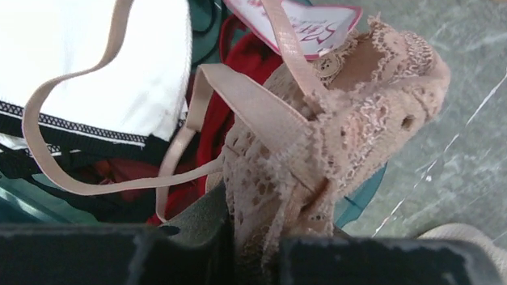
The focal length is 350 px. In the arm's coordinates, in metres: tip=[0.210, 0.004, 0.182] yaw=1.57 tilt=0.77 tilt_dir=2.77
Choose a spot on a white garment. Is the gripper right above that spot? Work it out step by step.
White garment: pixel (37, 39)
Going straight down, the gripper lands at: (206, 110)
Error right in the picture ≈ -0.105 m
Error up in the picture ≈ 0.055 m
Picture right, in the arm's axes = (cos(yaw), sin(yaw)) = (cos(1.57), sin(1.57)) = (0.001, 1.000)
Picture up, in the arm's axes = (-sin(yaw), cos(yaw)) = (-1.000, 0.001)
Move = error right × picture right + error up × picture up = -0.105 × (0.001, 1.000) + 0.055 × (-1.000, 0.001) = (-0.055, -0.105) m
Goal = tip + move = (0.210, 0.004) + (-0.055, -0.105) = (0.155, -0.101) m
Length of the move = √((-0.055)² + (-0.105)²) = 0.119 m
Lined up (within 0.02 m)? 0.119 ≥ 0.02, so no
